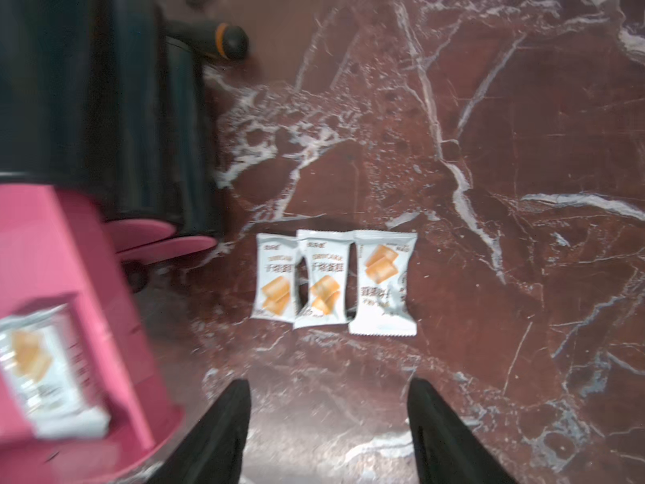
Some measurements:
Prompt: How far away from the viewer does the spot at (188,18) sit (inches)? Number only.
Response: 13.8

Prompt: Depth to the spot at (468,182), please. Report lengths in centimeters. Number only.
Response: 25.4

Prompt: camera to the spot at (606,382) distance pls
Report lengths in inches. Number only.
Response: 8.3

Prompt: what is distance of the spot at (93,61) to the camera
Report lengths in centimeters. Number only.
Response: 16.3

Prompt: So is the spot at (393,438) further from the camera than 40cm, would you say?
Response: no

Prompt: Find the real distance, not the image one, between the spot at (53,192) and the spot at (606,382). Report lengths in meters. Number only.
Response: 0.384

